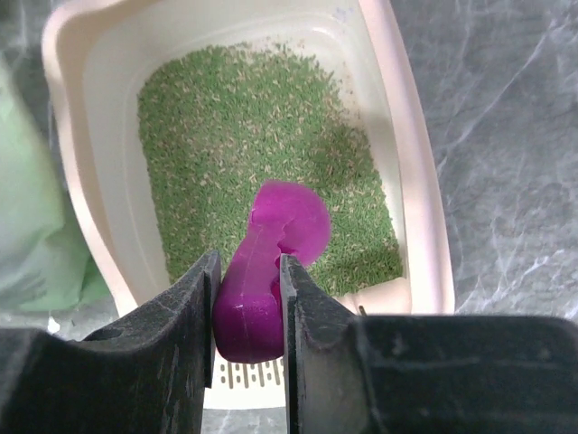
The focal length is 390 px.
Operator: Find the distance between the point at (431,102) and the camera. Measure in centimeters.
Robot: About 38.7 cm.
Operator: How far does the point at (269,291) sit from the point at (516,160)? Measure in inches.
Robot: About 13.5 in.
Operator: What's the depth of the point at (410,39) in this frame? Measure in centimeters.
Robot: About 38.5 cm.
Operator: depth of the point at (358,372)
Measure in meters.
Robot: About 0.039 m.
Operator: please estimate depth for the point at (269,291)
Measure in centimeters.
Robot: About 13.7 cm.
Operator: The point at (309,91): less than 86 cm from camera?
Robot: Yes.
